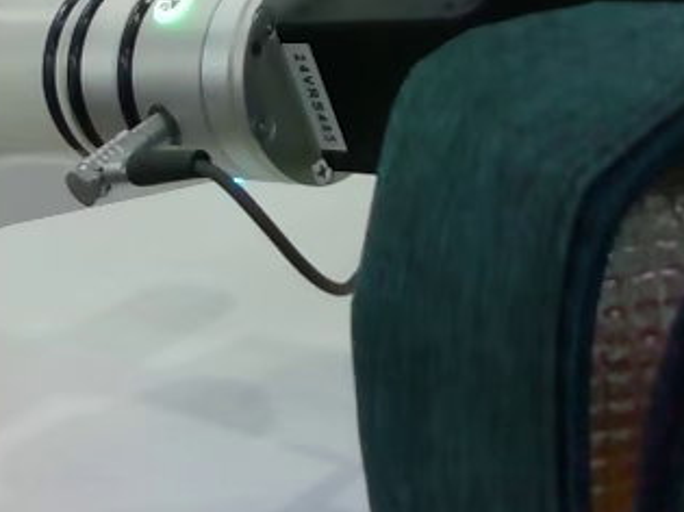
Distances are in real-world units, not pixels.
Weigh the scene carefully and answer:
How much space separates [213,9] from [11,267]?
0.331 meters

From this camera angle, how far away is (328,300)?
0.551 m

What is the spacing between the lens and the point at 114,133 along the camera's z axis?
356 mm

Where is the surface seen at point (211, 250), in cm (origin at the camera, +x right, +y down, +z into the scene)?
(-6.1, -0.2, 61.8)

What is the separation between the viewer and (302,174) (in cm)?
33.9

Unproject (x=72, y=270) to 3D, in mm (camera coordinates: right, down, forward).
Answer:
(-127, 7, 615)

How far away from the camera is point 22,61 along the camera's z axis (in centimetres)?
37.2

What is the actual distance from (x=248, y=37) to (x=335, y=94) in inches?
1.01

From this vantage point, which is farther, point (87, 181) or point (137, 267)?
point (137, 267)

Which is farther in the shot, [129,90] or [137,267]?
[137,267]

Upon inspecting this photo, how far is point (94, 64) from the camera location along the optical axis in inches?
13.86

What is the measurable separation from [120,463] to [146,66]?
165mm

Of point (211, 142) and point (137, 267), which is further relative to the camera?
point (137, 267)

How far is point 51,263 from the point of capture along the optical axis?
62.5cm

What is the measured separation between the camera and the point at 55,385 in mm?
507

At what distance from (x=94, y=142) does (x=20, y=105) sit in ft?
0.098

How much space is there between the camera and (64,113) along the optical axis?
0.367m

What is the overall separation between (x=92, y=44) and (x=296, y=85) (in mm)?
63

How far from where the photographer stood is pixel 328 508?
16.17 inches

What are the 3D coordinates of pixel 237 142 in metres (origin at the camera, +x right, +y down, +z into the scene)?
(-0.026, -0.029, 0.328)

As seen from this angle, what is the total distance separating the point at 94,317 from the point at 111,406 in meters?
0.084
